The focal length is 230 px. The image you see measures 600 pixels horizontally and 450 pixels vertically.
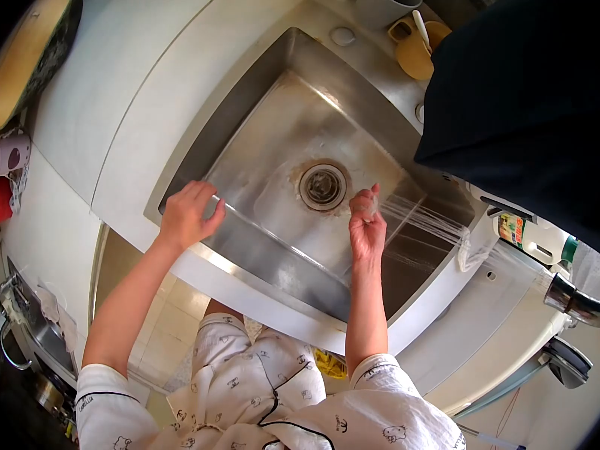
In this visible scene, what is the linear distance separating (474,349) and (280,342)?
528 mm

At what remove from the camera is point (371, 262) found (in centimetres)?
38.1

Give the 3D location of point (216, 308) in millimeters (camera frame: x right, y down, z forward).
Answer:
(-253, 251, 628)

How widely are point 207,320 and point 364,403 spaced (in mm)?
488

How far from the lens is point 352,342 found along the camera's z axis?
0.354m

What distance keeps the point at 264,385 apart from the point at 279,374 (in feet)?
0.221

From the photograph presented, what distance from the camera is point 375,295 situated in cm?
36.8

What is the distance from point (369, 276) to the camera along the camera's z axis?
37.8cm

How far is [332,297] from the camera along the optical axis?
51.7 centimetres

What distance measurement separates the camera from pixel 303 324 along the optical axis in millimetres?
427

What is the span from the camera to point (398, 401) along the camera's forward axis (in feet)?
0.603

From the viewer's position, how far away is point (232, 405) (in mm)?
321

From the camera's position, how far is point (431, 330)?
0.506m

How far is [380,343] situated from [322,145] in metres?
0.417

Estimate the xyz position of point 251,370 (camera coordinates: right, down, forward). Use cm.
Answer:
(-10.4, 30.7, 40.8)

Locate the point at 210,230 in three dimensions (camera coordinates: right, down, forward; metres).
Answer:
(-0.135, 0.009, 0.330)
